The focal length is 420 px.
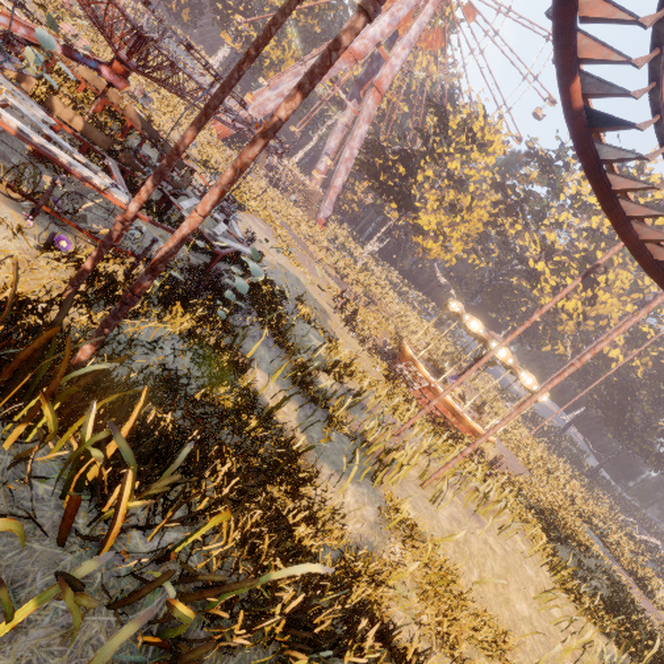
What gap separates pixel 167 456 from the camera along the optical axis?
4856mm

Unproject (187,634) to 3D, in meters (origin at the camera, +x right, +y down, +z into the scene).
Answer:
(-1.09, 2.28, 3.03)

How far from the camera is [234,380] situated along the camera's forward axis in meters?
8.84

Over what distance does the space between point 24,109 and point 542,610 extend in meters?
18.2

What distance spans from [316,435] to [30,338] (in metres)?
6.51

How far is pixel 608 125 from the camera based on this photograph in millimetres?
8729

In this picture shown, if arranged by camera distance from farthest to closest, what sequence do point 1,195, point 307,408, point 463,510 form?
point 463,510, point 307,408, point 1,195

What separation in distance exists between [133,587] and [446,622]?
294 inches

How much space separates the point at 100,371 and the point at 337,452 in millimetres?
7774

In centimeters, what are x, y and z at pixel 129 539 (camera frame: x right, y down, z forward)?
(-157, 161, 316)

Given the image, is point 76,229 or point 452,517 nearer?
point 76,229

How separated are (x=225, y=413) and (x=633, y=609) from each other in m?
19.3

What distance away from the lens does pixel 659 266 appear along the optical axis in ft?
37.4

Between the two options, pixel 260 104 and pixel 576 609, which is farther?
pixel 260 104

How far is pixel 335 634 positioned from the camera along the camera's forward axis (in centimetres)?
395

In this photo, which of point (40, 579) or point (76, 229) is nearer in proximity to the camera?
point (40, 579)

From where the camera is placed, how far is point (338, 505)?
8789 millimetres

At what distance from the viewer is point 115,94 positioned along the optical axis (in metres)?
15.7

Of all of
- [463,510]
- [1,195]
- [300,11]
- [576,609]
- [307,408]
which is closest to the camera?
[1,195]

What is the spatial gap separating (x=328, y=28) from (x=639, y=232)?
7302 centimetres

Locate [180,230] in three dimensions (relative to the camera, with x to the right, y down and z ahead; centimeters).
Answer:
(-172, -113, 483)

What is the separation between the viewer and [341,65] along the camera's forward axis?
43933 mm

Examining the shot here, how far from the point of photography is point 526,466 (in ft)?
89.2
